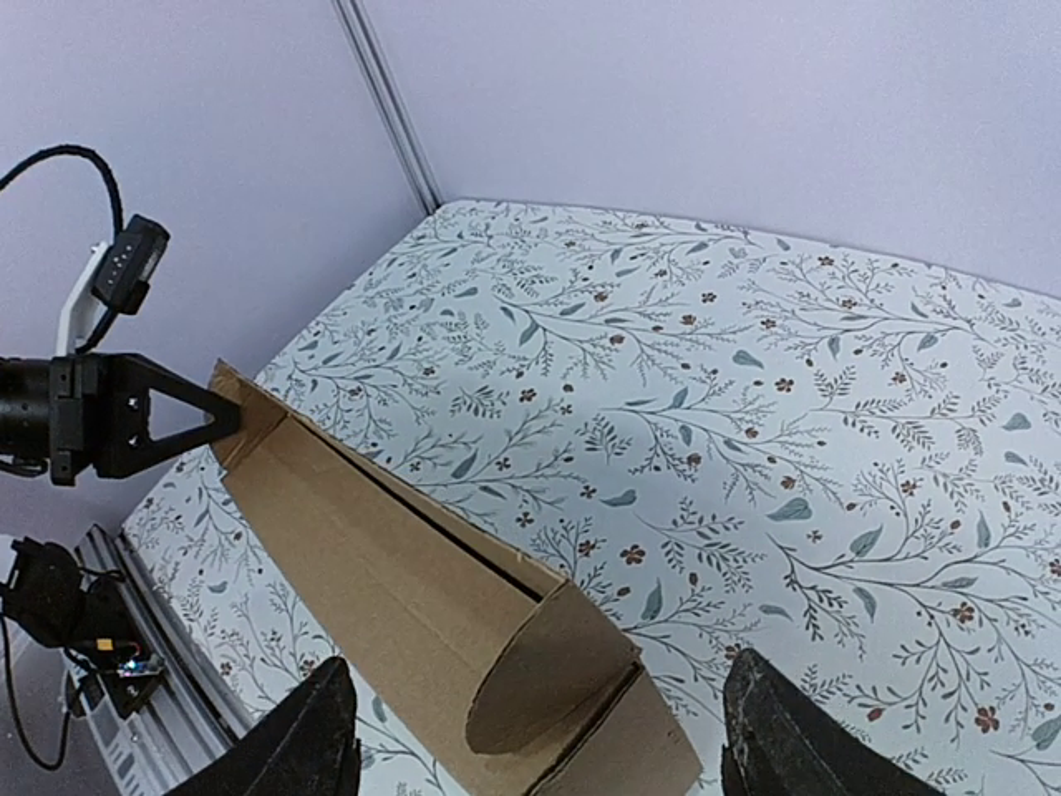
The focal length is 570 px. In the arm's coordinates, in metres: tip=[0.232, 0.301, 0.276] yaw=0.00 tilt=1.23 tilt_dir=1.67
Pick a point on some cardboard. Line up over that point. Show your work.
Cardboard: at (518, 684)
Going straight down, the gripper lands at: (601, 737)
Gap right in the picture ≈ -0.014 m
Gap up in the picture ≈ 0.009 m
Picture right, in the arm's axes = (cos(yaw), sin(yaw)) = (cos(0.00), sin(0.00)) = (1.000, 0.000)
Picture up, in the arm's axes = (-sin(yaw), cos(yaw)) = (0.000, 1.000)
Move = gap right × picture right + gap up × picture up = -0.014 × (1.000, 0.000) + 0.009 × (0.000, 1.000) = (-0.014, 0.009) m
Goal = tip + move = (0.232, 0.301) + (-0.014, 0.009) = (0.218, 0.310) m
Distance to move = √((-0.014)² + 0.009²) = 0.017 m
Lined up before the move (within 0.02 m)? 0.017 < 0.02, so yes
